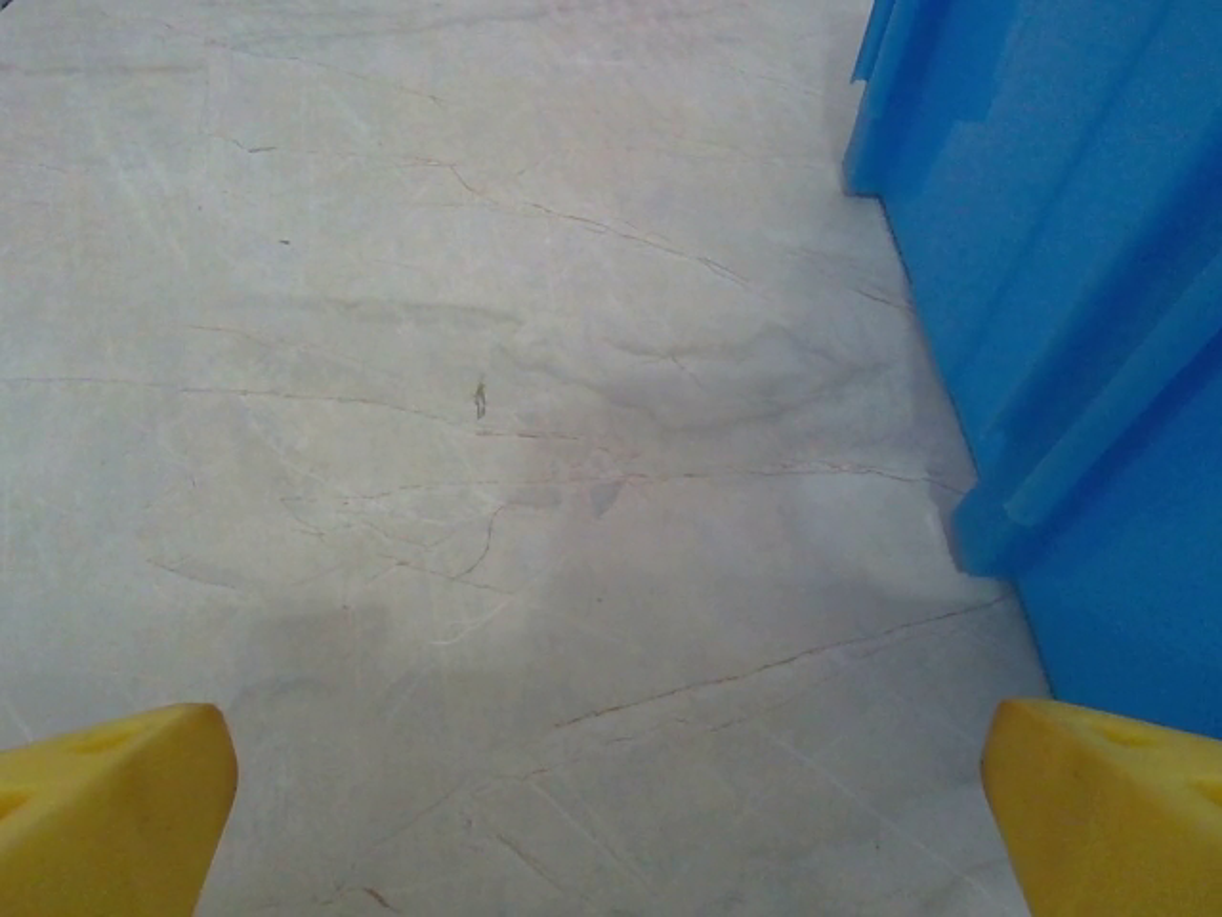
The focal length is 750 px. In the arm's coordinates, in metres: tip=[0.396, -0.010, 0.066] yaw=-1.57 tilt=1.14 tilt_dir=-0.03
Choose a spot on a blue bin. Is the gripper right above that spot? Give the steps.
Blue bin: at (1037, 144)
Going straight down, the gripper lands at: (590, 834)
Gap right in the picture ≈ 0.084 m
Gap up in the picture ≈ 0.108 m
Picture right, in the arm's axes = (cos(yaw), sin(yaw)) = (cos(-1.57), sin(-1.57)) = (0.001, -1.000)
Picture up, in the arm's axes = (-sin(yaw), cos(yaw)) = (1.000, 0.001)
Move = gap right × picture right + gap up × picture up = 0.084 × (0.001, -1.000) + 0.108 × (1.000, 0.001) = (0.108, -0.084) m
New position = tip + move = (0.396, -0.010) + (0.108, -0.084) = (0.504, -0.094) m
Length of the move = √(0.108² + (-0.084)²) = 0.137 m
Lined up (within 0.02 m)? 0.137 ≥ 0.02, so no
